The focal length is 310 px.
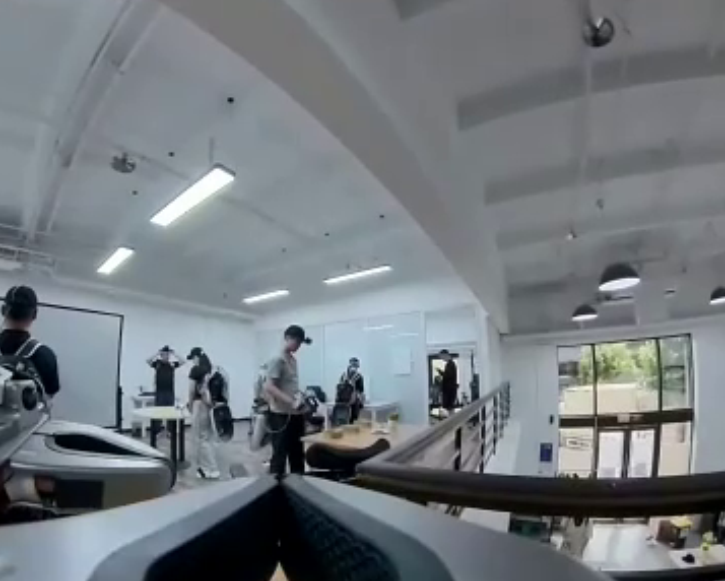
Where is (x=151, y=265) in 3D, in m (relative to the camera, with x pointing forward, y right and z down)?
(5.010, -3.988, -0.595)

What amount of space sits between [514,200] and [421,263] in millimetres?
1935

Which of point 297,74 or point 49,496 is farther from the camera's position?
point 297,74

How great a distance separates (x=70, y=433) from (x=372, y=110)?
49.08 inches

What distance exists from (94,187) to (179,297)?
283.5 cm

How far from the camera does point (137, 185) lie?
3224 mm

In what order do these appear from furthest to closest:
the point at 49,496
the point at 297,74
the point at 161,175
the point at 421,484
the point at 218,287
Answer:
the point at 218,287 > the point at 161,175 > the point at 297,74 > the point at 421,484 > the point at 49,496

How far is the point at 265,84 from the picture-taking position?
2.436 m

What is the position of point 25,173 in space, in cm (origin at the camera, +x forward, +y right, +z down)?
(213.0, -368.6, -153.9)

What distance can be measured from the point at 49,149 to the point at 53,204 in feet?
3.664

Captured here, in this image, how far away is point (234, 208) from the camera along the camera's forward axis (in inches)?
166.26

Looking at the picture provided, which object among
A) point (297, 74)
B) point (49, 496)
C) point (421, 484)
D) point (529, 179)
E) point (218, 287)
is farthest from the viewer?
point (218, 287)

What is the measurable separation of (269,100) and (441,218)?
1.990 metres

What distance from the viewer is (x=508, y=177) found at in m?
4.046

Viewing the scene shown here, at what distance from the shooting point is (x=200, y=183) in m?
2.280

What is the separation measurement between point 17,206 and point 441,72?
210.18 inches

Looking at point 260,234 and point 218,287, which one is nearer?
point 260,234

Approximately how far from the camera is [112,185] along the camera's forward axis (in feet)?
10.063

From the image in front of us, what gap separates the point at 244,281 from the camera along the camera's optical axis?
6.420m

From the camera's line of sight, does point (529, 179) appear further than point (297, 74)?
Yes

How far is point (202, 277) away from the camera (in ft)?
19.010

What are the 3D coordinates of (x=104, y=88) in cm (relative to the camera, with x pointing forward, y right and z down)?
(169.9, -190.5, -171.9)

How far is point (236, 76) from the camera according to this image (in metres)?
2.277
